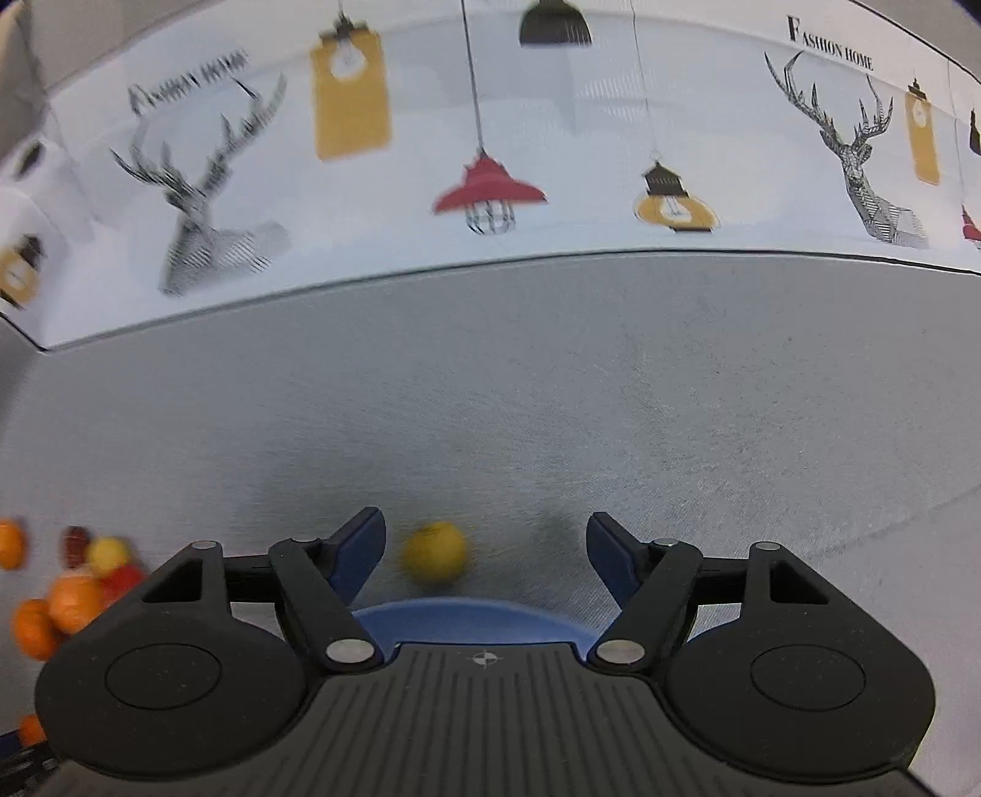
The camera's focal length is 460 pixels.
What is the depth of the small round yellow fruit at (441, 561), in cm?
18.8
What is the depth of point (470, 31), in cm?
26.7
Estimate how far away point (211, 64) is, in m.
0.261
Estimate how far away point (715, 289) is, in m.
0.258
